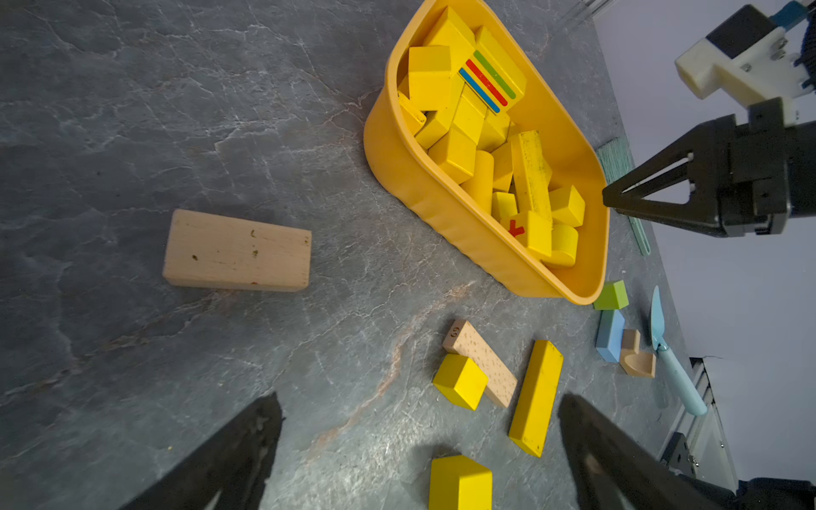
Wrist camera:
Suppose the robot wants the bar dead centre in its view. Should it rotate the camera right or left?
Right
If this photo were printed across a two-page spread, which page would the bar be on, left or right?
Right
